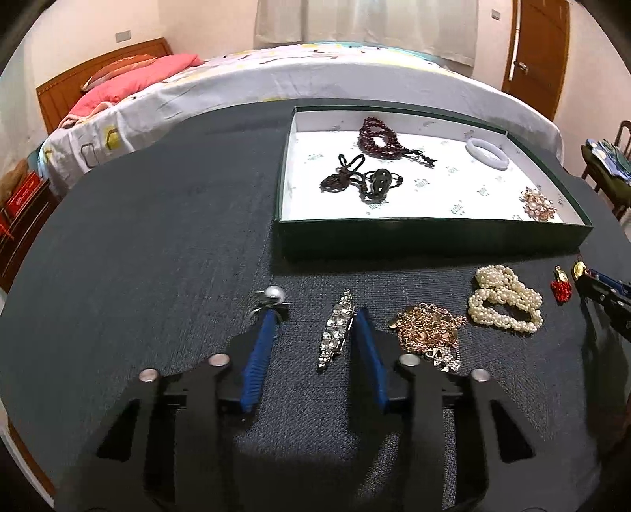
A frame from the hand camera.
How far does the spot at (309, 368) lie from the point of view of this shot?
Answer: Relative to the camera, the spot at (309, 368) sits at a depth of 0.112 metres.
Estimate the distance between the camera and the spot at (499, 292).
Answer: From the viewpoint of this photo, the spot at (499, 292) is 0.123 metres away.
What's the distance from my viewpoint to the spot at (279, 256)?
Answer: Relative to the camera, the spot at (279, 256) sits at a depth of 0.156 metres.
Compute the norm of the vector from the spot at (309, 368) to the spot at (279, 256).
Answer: Taking depth into account, the spot at (309, 368) and the spot at (279, 256) are 0.074 metres apart.
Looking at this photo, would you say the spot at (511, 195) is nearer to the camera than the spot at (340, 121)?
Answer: Yes.
